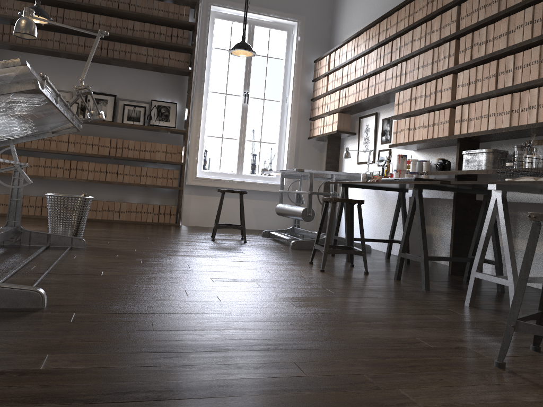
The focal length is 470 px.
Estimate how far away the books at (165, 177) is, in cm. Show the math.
Opposite edges: (165, 168), (164, 186)
Physical span ≈ 22.8 cm
Apparent span = sqrt((165 - 164)^2 + (186 - 168)^2) = 18 px
Depth = focal length * physical span / apparent span = 470 * 22.8 / 18 = 595.3 cm
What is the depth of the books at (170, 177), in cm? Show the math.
Opposite edges: (171, 169), (169, 186)
Physical span ≈ 22.8 cm
Apparent span = sqrt((171 - 169)^2 + (186 - 169)^2) = 17 px
Depth = focal length * physical span / apparent span = 470 * 22.8 / 17 = 630.4 cm
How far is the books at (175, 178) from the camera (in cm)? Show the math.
Opposite edges: (176, 169), (175, 186)
Physical span ≈ 22.6 cm
Apparent span = sqrt((176 - 175)^2 + (186 - 169)^2) = 17 px
Depth = focal length * physical span / apparent span = 470 * 22.6 / 17 = 624.8 cm
